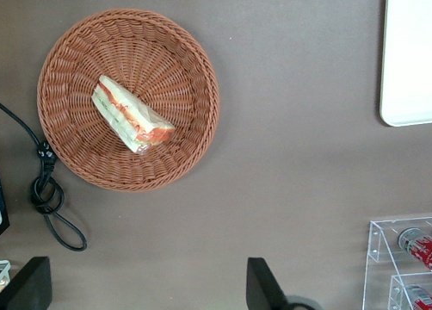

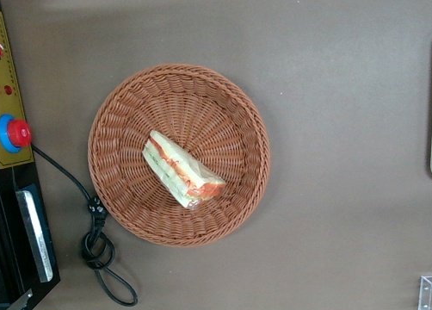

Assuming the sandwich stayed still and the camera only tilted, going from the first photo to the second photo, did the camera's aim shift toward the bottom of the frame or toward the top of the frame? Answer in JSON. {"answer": "toward the top of the frame"}
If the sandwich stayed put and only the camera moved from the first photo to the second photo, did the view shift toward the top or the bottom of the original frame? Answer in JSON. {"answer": "the top"}
